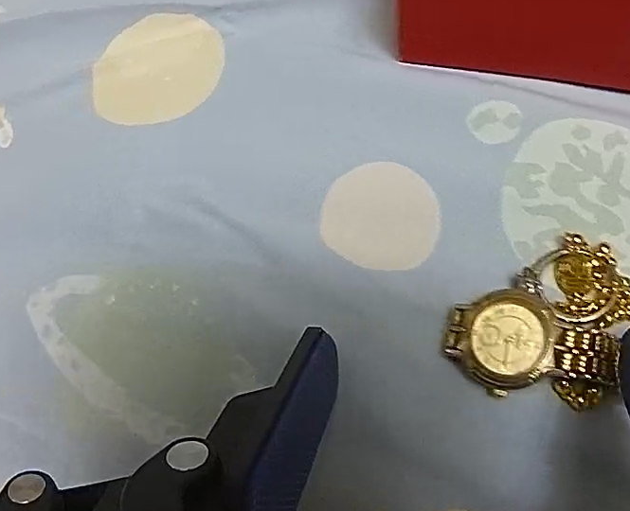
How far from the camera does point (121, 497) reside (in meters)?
0.078

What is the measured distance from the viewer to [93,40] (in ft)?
0.605

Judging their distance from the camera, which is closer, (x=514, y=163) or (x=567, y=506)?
(x=567, y=506)

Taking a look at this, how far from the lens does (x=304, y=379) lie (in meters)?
0.108

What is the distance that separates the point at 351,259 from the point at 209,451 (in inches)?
2.63

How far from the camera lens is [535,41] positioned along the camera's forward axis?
143mm

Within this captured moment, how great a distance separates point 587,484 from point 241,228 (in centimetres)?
10.1

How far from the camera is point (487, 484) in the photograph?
0.114m

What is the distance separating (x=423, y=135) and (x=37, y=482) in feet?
0.403

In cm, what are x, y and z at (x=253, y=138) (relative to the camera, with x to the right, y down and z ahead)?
(-1.8, -3.1, 15.9)

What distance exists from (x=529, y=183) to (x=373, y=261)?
0.045 metres

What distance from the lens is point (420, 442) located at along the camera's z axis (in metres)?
0.120

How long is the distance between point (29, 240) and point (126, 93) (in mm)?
53

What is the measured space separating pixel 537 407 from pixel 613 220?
0.173ft

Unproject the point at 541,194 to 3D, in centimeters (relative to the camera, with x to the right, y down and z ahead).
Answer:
(5.7, -1.5, 14.0)

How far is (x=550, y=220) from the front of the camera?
137 mm

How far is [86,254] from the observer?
15.0 centimetres

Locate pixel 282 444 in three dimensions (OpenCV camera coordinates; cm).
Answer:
(-0.6, 3.1, 9.3)

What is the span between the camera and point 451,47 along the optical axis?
0.154 metres

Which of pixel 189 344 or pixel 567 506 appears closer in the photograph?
pixel 567 506

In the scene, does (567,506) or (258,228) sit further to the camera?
(258,228)
